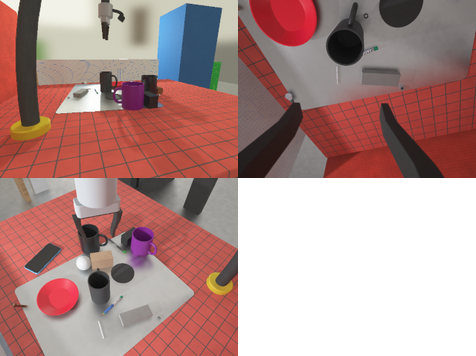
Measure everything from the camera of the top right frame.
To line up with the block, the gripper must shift right.
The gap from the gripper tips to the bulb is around 15.1 in.
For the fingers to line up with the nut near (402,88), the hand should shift 6.0 in right.
